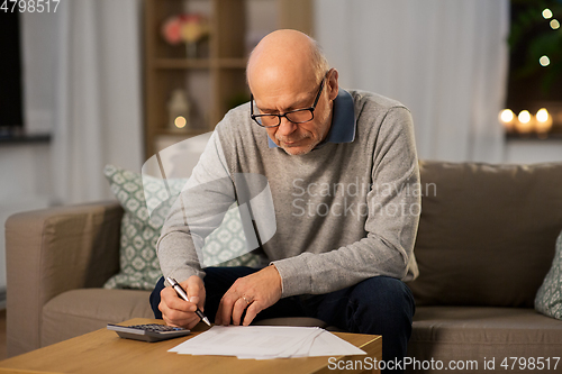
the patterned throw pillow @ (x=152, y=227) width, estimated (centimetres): 40
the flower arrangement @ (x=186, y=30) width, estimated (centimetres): 20
